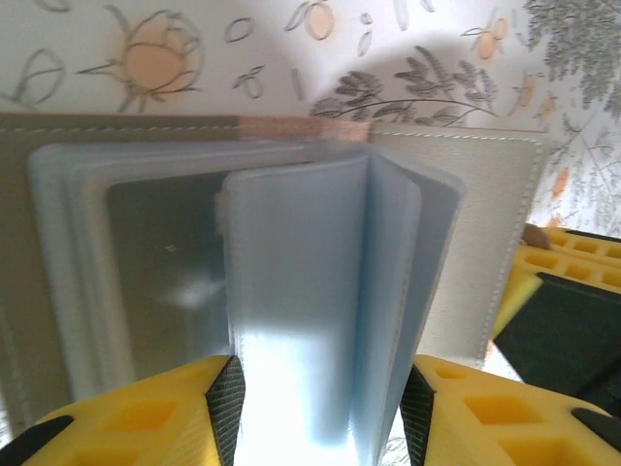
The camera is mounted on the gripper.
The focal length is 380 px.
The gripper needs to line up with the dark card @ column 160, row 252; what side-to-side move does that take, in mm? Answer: left: 42 mm
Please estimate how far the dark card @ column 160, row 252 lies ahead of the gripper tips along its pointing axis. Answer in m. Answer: 0.016 m
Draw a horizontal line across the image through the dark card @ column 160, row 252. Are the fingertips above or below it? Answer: below
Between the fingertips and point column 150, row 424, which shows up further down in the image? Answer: point column 150, row 424
